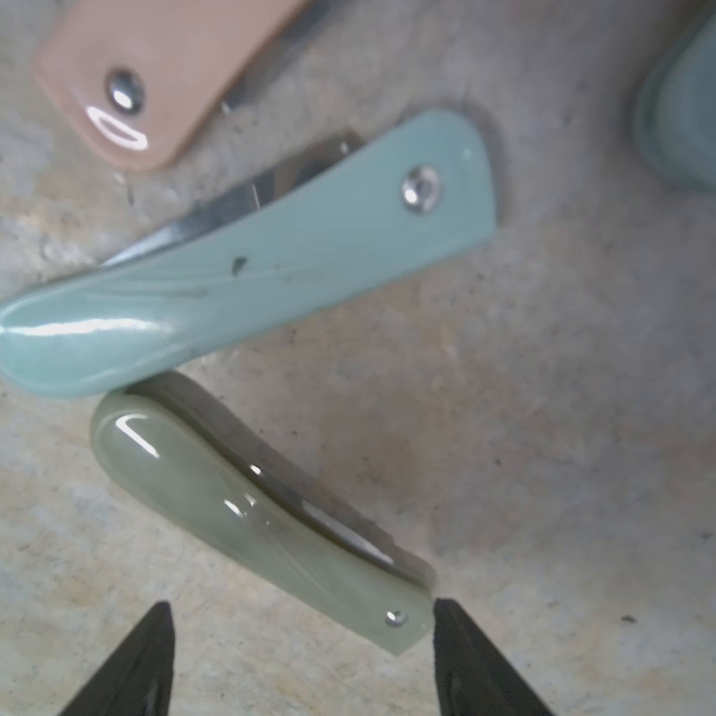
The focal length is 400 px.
> To move the pink knife at <151, 74> farther from the frame's centre, would a right or left pan of the camera help?
right
> In normalised coordinates running from -1 at the right edge to +1 at the left edge, is the mint knife at <238, 292>'s horizontal coordinate positive or negative?
positive
